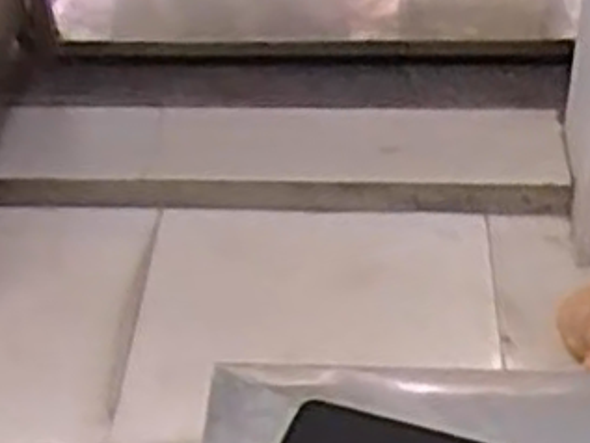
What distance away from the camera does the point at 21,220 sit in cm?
221.0

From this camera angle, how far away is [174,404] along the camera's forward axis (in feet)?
5.773

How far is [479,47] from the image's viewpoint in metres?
2.437

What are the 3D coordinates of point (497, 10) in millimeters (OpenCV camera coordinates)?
(405, -421, 2404)

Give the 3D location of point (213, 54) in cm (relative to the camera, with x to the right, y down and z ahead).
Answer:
(-17.0, -34.6, 249.3)

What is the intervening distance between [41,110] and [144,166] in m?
0.254

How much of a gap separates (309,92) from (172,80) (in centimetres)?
27.8

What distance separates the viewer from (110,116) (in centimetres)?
238.0

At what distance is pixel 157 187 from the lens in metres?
2.094

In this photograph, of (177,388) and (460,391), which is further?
(177,388)

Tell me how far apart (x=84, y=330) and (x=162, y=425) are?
28.1 centimetres

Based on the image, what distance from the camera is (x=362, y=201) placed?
214.4 centimetres

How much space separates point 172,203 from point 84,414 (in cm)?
45.6

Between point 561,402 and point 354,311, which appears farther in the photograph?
point 354,311

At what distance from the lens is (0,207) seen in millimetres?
2215

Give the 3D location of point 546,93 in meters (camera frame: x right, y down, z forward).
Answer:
(0.503, -0.255, 2.407)

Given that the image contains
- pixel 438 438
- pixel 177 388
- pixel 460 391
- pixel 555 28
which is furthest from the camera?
pixel 555 28

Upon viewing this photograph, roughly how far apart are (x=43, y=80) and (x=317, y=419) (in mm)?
1810

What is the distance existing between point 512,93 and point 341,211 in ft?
1.756

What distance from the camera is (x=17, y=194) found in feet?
7.208

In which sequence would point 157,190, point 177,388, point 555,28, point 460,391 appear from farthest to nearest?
point 555,28, point 157,190, point 177,388, point 460,391

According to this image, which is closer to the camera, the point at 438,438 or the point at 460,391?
the point at 438,438

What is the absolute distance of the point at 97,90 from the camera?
7.846 feet
